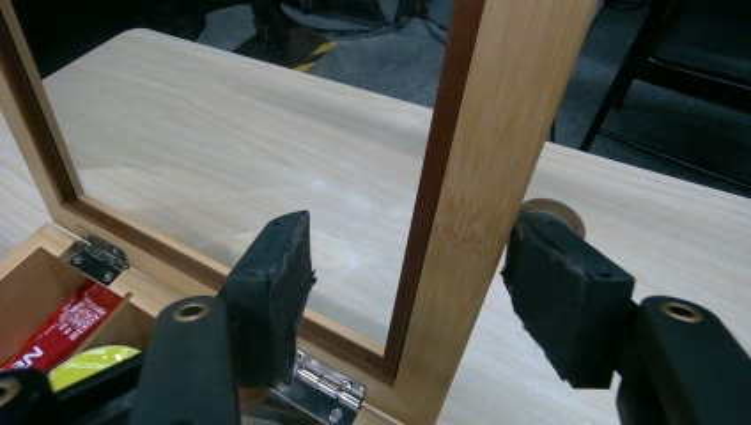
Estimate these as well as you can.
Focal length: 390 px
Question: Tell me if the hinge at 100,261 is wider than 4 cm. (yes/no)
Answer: No

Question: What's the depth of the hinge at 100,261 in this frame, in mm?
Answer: 197 mm

